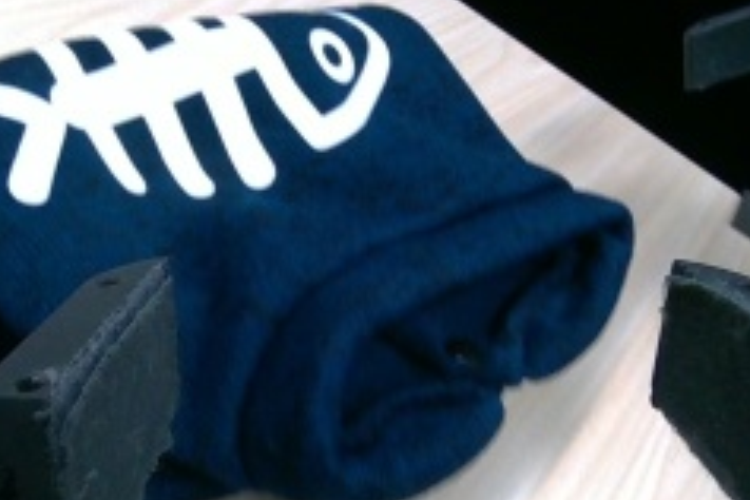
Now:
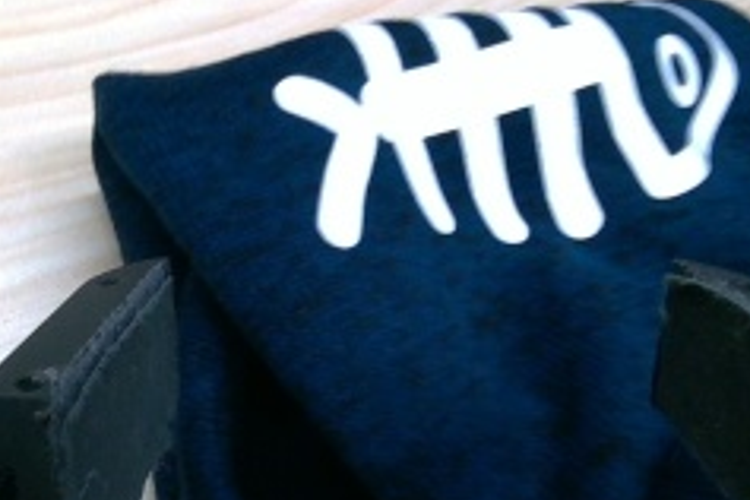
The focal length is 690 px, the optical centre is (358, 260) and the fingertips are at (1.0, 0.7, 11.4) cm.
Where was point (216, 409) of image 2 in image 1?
out of view
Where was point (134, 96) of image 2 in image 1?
out of view
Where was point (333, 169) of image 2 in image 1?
[24, 149]
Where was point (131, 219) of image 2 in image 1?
out of view
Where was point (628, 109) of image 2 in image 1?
[283, 85]
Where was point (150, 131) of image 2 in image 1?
out of view
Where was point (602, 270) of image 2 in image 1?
[280, 208]
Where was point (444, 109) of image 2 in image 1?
[125, 100]
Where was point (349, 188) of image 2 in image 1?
[40, 162]
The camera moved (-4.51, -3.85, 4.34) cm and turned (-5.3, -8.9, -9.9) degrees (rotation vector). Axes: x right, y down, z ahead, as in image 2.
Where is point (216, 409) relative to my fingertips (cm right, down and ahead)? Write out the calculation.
In image 1: out of view, so can't triangulate
Estimated depth: about 11.8 cm
Right of the camera = (x - centre x) * depth / focal length = (216 - 358) * 11.8 / 690 = -2.4 cm
Down from the camera = (y - centre y) * depth / focal length = (409 - 260) * 11.8 / 690 = 2.5 cm
Offset = (right, down, depth) - fingertips = (-2.4, 2.5, 11.8) - (1.0, 0.7, 11.4) = (-3.4, 1.8, 0.4) cm
Is that point where the fingertips would close? no
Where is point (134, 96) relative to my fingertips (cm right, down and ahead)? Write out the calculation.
In image 1: out of view, so can't triangulate
Estimated depth: about 13.8 cm
Right of the camera = (x - centre x) * depth / focal length = (134 - 358) * 13.8 / 690 = -4.5 cm
Down from the camera = (y - centre y) * depth / focal length = (96 - 260) * 13.8 / 690 = -3.3 cm
Offset = (right, down, depth) - fingertips = (-4.5, -3.3, 13.8) - (1.0, 0.7, 11.4) = (-5.5, -4.0, 2.4) cm
Is that point where the fingertips would close? no
